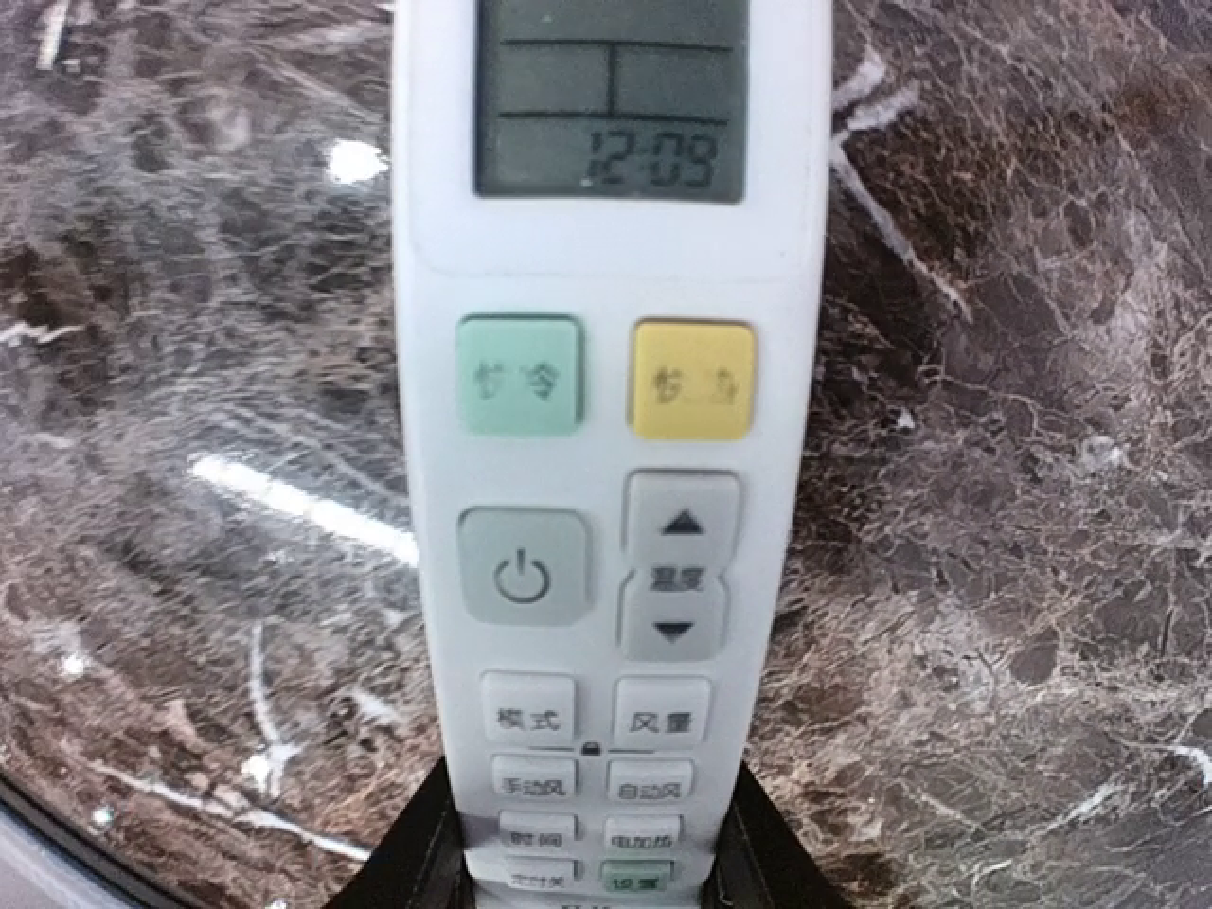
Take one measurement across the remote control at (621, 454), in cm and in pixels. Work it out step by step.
Real size: about 3.5 cm
Edges: (408, 454), (800, 454)
Size in the image = 800 - 408 = 392 px
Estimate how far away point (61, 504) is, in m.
0.156
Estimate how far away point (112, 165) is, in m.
0.127
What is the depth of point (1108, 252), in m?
0.109
